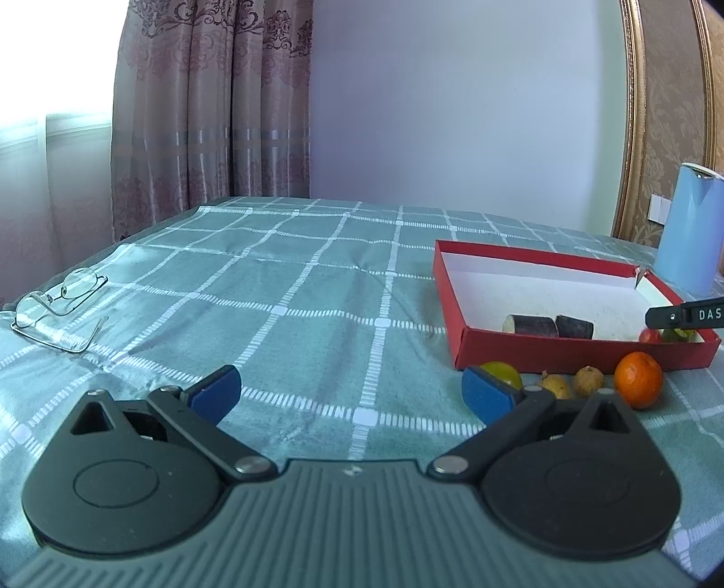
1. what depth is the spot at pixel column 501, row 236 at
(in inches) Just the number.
20
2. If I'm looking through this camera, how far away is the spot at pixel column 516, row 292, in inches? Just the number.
13
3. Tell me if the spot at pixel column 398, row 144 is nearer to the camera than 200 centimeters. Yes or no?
yes
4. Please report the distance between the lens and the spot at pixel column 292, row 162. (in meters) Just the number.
1.30
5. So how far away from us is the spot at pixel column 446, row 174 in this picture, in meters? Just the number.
1.13
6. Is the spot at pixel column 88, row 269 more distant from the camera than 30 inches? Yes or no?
no
